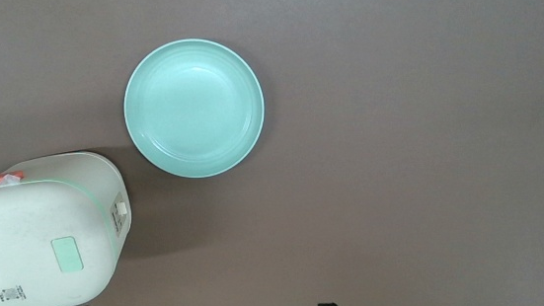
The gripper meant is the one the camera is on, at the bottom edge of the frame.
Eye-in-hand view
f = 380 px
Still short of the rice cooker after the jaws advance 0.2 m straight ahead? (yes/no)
yes
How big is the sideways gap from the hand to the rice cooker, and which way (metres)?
left 0.215
